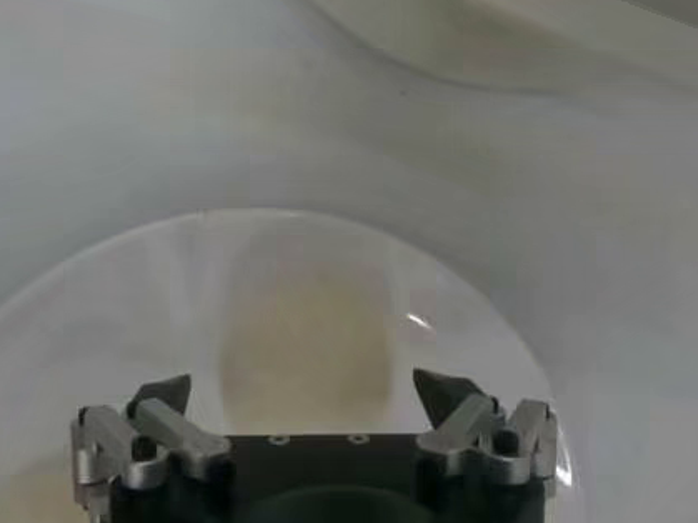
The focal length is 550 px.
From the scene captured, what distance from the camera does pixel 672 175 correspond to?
1.076ft

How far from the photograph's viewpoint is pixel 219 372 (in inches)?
9.53

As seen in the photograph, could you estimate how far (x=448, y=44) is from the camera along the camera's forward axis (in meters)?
0.283

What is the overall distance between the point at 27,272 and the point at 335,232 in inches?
5.39

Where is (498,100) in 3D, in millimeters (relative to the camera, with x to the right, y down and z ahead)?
(76, -83, 295)

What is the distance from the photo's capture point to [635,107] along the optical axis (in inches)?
12.63

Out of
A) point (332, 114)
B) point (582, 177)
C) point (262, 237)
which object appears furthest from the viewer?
point (582, 177)

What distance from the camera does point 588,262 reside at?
31.1 centimetres

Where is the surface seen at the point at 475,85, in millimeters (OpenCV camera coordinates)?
(64, -90, 291)

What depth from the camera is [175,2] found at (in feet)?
0.799

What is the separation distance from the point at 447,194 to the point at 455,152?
0.022 metres

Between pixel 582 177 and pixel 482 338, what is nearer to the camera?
pixel 482 338

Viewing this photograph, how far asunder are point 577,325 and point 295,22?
0.213 metres

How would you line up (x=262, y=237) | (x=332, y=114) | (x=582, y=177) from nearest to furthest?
(x=262, y=237), (x=332, y=114), (x=582, y=177)

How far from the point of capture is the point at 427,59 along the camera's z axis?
28.0 cm

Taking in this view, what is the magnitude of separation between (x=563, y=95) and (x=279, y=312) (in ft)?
0.632

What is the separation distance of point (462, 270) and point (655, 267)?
0.117 metres

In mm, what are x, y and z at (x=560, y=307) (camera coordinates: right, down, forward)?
(110, 24, 305)

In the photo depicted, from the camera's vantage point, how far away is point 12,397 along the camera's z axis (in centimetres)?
21.5

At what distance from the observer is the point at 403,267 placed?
256mm

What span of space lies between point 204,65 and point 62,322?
0.132 meters

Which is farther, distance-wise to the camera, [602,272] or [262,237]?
[602,272]

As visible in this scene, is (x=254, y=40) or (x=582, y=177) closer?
(x=254, y=40)
